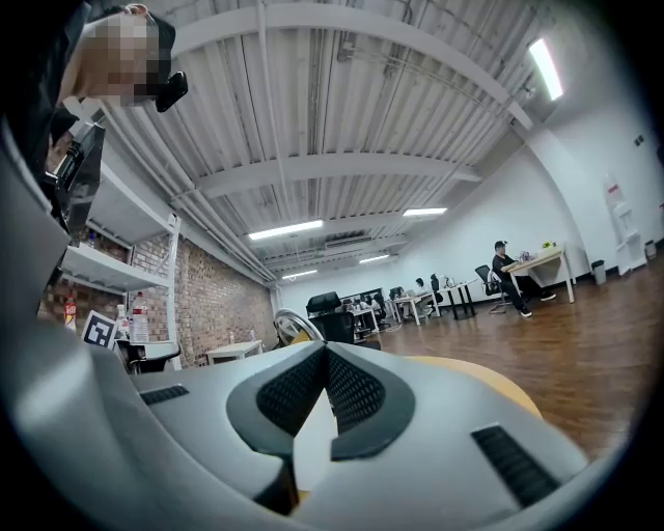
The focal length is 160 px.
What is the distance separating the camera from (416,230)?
4390 mm

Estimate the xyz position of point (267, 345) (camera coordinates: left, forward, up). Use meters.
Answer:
(1.793, 4.005, -2.361)

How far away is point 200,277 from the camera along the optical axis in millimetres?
1973

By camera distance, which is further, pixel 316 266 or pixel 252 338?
pixel 316 266

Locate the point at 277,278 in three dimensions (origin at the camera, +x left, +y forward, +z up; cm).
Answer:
(157.6, 456.3, -45.8)

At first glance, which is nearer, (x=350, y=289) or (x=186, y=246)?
(x=186, y=246)

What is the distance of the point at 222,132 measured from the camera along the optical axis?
3.812ft

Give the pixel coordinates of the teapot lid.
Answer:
(293,326)

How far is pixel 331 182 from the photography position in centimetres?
234.2

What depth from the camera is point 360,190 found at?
267.5cm

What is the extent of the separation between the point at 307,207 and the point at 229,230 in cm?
141.4

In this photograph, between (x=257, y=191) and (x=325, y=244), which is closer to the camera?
(x=257, y=191)

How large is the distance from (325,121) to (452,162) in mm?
2572

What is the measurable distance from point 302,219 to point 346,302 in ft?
8.713

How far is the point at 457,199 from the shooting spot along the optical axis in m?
3.007

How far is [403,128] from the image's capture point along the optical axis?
62.31 inches

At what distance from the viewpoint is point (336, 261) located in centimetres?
469.3

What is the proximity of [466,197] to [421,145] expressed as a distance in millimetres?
1947
